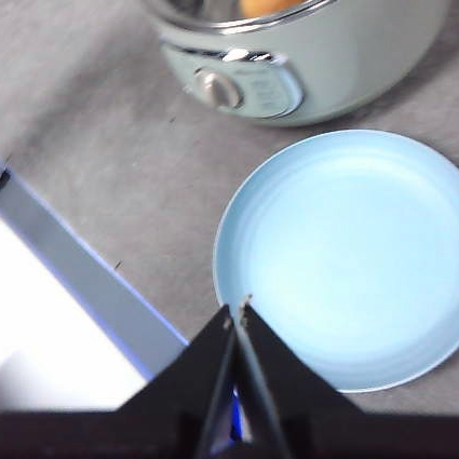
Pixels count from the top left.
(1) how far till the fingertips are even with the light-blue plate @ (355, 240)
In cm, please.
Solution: 23.2 cm
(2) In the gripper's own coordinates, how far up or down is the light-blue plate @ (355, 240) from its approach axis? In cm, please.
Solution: 7.7 cm down
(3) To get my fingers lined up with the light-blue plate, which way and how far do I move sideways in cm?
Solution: 9.3 cm to the right
